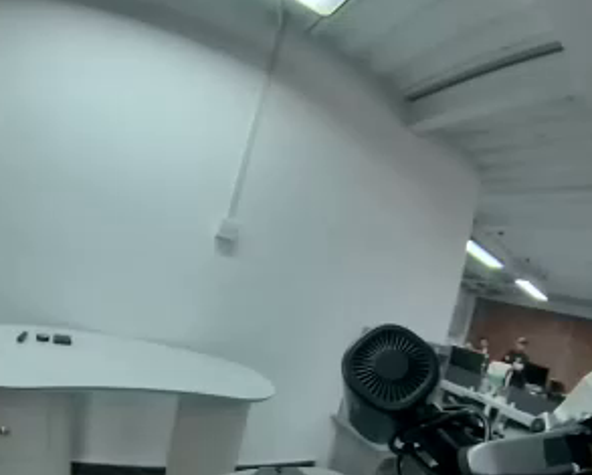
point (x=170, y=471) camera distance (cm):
93.1
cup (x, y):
No cup in view.
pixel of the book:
No book visible.
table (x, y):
(x=102, y=362)
